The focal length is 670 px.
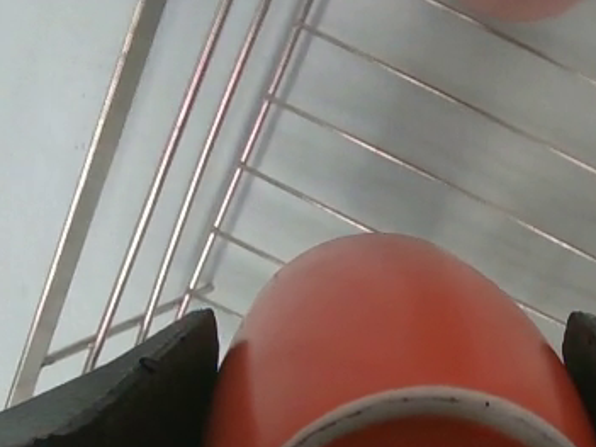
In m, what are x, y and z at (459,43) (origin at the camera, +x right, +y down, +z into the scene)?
(0.066, -0.073, 0.267)

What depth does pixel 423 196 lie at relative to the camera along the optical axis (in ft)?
0.93

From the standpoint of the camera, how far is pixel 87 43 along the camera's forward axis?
1.006 ft

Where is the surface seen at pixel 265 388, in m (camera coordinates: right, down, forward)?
(-0.005, 0.026, 0.105)

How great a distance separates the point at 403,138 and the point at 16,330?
0.705 feet

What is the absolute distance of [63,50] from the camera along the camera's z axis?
1.018 feet

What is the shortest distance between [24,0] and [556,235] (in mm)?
251

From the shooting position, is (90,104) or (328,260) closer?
(328,260)

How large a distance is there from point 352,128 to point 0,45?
16.1cm

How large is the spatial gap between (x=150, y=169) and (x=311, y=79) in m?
0.09

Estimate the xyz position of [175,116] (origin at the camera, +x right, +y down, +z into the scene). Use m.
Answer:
(-0.052, -0.047, 0.304)

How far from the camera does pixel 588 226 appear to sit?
269 mm

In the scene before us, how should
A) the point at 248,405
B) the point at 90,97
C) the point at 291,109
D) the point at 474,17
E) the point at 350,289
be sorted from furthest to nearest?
the point at 90,97
the point at 291,109
the point at 474,17
the point at 350,289
the point at 248,405

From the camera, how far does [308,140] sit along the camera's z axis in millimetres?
291

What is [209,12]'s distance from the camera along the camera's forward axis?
0.29 m

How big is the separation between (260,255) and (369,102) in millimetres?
85

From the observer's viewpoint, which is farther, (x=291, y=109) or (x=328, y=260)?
(x=291, y=109)

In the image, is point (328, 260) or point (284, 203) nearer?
point (328, 260)

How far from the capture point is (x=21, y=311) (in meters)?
0.35

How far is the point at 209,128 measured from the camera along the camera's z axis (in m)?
0.30

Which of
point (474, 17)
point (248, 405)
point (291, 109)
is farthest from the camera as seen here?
point (291, 109)

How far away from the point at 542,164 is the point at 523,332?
0.17 metres

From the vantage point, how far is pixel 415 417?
0.09 metres
